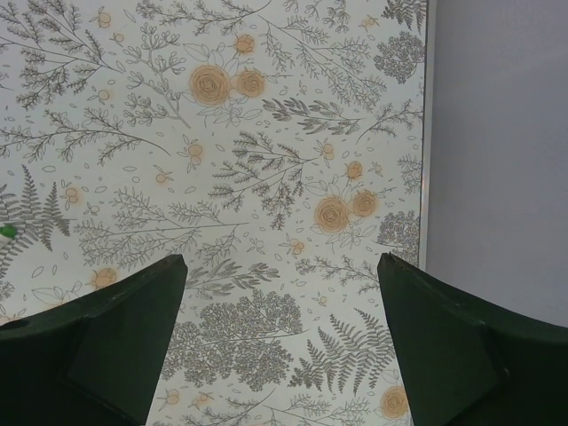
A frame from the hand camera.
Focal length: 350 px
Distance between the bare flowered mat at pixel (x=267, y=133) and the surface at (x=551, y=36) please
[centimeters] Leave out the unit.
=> 27.2
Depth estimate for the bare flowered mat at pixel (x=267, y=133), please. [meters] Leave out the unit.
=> 0.357
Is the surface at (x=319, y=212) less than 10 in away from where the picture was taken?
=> no
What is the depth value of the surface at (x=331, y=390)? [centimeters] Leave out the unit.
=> 38.8
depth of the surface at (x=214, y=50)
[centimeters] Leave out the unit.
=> 34.0
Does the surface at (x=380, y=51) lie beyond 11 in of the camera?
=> yes
